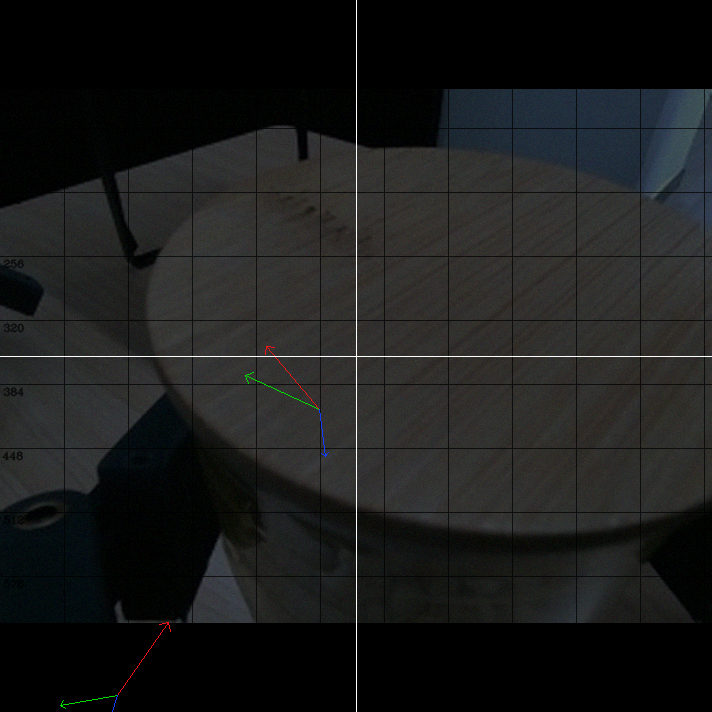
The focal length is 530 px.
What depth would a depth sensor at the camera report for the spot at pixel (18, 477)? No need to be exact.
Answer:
0.27 metres
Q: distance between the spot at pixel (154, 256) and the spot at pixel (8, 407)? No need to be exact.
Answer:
0.17 metres
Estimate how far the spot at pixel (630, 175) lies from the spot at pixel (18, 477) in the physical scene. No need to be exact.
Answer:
1.82 metres
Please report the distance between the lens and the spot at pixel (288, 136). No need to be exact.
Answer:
0.69 metres
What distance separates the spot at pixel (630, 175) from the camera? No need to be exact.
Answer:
1.63 metres
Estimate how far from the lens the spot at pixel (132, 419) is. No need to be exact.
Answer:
0.30 metres
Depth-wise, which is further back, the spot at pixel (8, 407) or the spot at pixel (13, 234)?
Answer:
the spot at pixel (13, 234)
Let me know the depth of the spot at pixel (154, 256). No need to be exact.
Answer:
0.44 metres
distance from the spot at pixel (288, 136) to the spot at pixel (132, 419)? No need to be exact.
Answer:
0.51 metres
